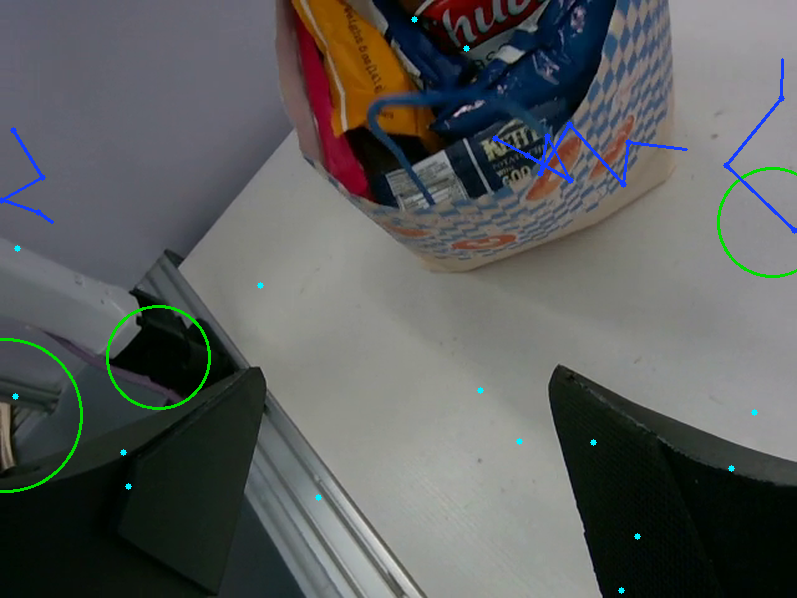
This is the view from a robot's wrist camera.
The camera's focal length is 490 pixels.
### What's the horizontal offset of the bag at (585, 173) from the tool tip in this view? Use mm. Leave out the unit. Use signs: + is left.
-133

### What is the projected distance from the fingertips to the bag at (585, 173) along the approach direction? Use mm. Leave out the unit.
226

